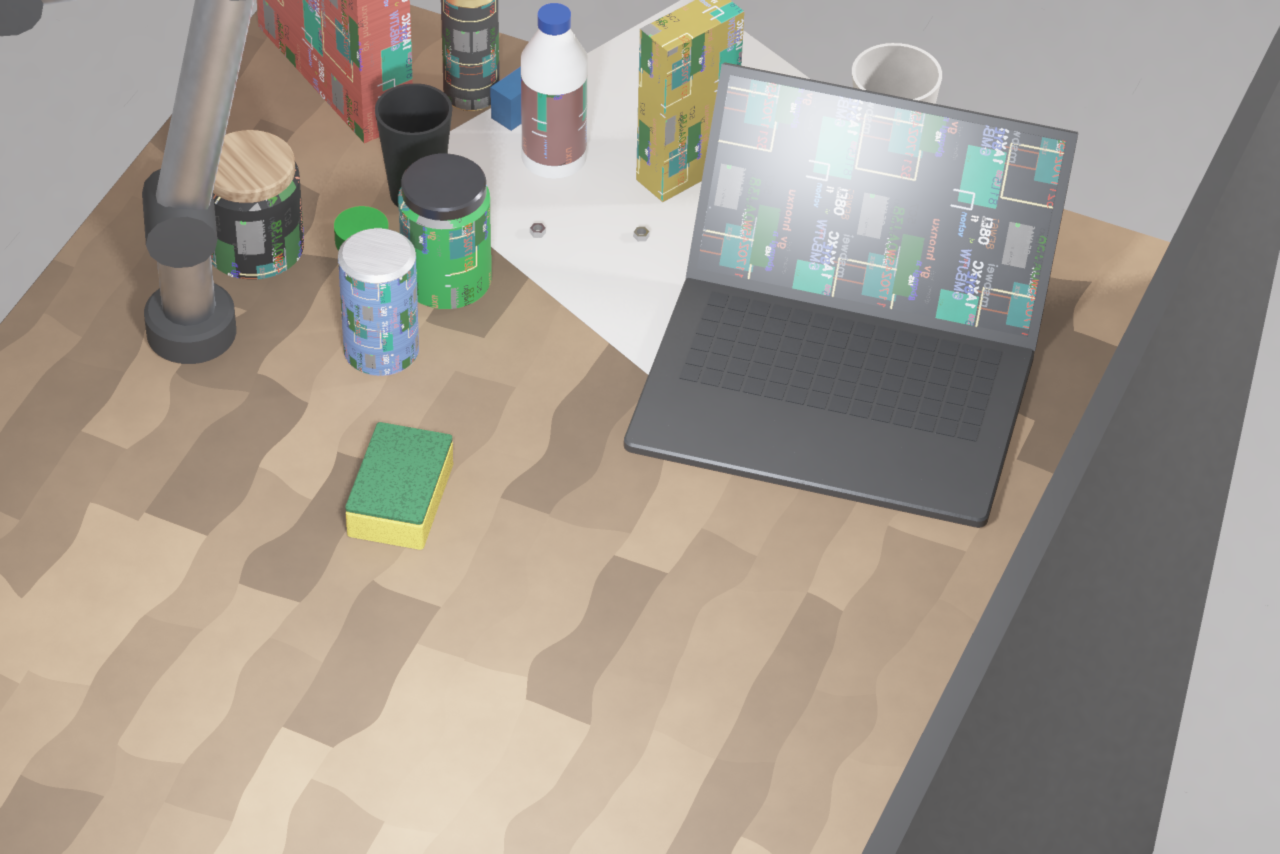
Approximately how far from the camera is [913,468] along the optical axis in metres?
2.998

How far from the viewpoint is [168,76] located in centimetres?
467.8

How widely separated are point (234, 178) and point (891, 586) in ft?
2.237

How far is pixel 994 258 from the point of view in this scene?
308.8 cm

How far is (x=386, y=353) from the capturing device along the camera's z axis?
305.3 centimetres

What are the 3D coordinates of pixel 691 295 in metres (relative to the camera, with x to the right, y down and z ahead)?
(0.046, -0.117, 3.136)

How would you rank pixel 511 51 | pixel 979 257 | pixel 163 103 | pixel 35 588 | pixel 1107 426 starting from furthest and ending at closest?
pixel 163 103, pixel 511 51, pixel 979 257, pixel 35 588, pixel 1107 426

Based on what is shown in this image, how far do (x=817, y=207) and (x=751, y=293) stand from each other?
0.322 feet

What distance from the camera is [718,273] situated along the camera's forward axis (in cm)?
314.5

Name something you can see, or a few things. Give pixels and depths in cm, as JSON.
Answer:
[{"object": "sponge", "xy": [399, 485], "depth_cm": 294.0}, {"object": "box", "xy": [682, 91], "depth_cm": 315.1}]

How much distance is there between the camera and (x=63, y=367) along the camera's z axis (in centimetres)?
307.8

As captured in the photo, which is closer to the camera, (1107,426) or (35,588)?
(1107,426)

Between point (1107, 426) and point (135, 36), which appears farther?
point (135, 36)

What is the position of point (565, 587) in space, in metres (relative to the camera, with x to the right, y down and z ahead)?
(-0.062, 0.133, 2.916)

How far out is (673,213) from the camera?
10.582 feet

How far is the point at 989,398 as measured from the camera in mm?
3056

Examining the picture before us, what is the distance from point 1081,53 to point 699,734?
214.2cm

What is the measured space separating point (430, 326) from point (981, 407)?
49.1 centimetres
